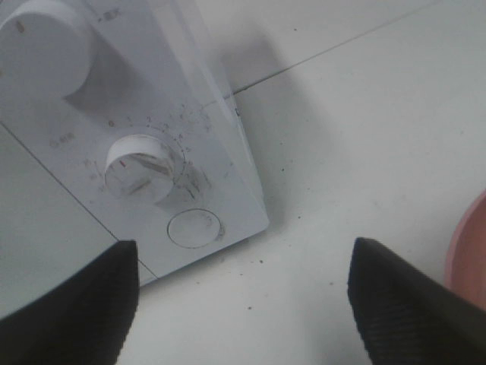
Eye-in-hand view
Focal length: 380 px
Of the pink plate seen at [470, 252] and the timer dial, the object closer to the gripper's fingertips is the timer dial.
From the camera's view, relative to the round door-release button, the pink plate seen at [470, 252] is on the right.
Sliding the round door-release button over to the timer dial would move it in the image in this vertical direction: up.
